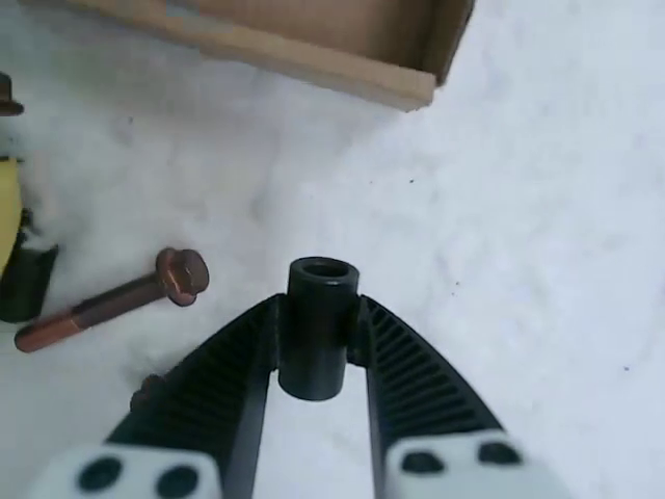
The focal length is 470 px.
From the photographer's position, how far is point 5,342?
173 millimetres

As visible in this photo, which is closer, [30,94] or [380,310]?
[380,310]

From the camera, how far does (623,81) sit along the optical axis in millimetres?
146

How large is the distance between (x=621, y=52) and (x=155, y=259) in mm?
166

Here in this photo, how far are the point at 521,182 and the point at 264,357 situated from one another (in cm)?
10.1

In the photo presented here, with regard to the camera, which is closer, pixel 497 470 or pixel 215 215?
pixel 497 470

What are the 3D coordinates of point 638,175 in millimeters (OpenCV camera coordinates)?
(96, -24, 153)

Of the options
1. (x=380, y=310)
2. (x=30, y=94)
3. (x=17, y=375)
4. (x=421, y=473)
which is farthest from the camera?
(x=17, y=375)

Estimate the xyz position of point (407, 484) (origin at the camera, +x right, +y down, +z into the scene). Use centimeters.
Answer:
(1.0, 3.5, 7.1)

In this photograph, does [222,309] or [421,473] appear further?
[222,309]

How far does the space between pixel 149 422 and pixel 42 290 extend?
0.10 metres

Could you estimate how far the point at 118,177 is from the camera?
0.16 m

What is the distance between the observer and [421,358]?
107 mm

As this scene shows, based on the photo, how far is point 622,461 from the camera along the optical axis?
6.95 inches

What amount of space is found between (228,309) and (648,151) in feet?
0.49

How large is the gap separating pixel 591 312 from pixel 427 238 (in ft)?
0.21

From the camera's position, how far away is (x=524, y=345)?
16.8 centimetres

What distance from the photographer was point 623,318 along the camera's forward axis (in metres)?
0.16

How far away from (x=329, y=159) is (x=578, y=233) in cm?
8.7

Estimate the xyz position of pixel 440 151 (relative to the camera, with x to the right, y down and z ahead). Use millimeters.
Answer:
(32, -32, 153)

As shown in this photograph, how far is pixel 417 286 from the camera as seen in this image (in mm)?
164

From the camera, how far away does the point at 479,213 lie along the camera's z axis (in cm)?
15.8

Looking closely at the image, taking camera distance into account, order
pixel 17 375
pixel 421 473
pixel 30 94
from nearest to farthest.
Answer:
1. pixel 421 473
2. pixel 30 94
3. pixel 17 375
